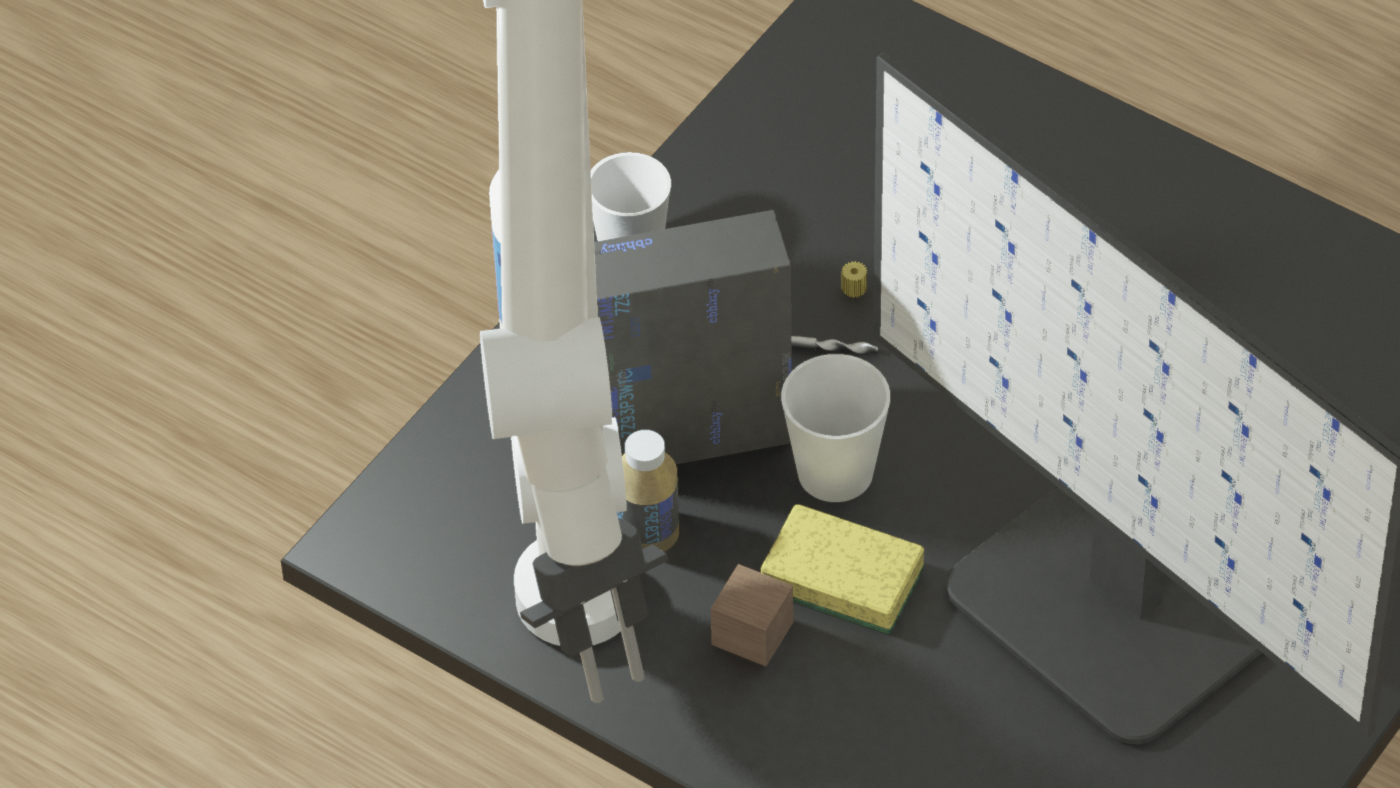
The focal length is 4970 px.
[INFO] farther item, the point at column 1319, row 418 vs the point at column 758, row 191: the point at column 758, row 191
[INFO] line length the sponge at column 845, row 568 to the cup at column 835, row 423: 15 cm
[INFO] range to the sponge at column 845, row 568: 385 cm
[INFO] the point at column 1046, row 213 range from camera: 358 cm
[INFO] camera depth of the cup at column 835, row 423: 394 cm
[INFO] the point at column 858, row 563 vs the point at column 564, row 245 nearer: the point at column 564, row 245
